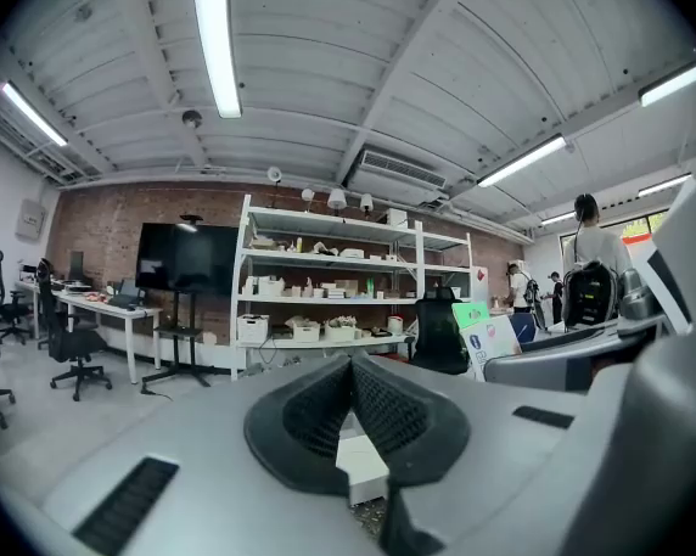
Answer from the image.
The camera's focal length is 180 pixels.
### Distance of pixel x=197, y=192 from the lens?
193 cm

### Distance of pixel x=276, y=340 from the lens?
157 cm

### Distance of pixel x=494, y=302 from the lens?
338 cm

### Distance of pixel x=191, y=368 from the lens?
153 cm

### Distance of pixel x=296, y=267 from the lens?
224 cm

